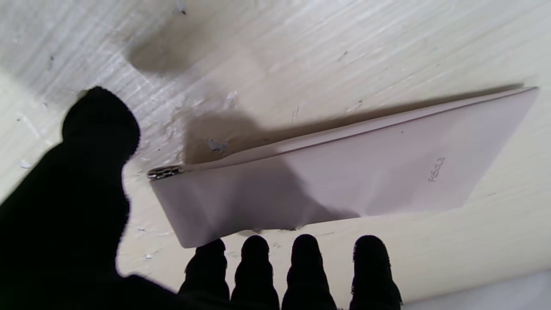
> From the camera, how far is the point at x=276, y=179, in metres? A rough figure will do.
0.13m or so.
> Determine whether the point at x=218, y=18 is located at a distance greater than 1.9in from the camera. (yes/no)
yes
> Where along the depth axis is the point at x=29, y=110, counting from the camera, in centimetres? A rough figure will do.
Somewhere near 11cm.
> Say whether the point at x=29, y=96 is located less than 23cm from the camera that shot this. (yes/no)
yes
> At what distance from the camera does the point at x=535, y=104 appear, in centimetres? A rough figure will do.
Somewhere near 11cm.
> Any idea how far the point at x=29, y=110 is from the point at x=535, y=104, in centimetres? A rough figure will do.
Roughly 25cm in a straight line.
